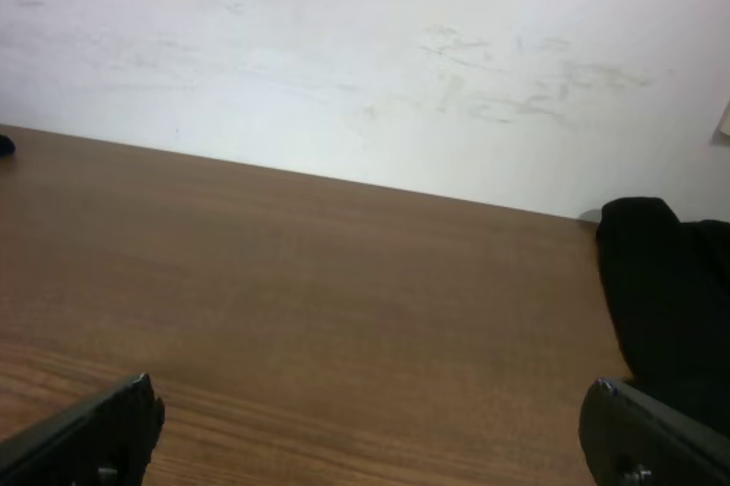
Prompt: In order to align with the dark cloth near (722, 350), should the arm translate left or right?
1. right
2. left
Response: 1. right

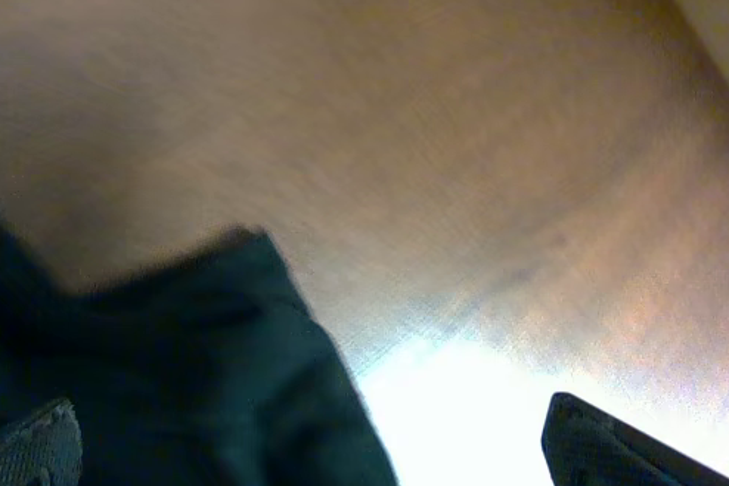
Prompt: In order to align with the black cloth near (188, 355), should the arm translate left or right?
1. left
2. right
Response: 1. left

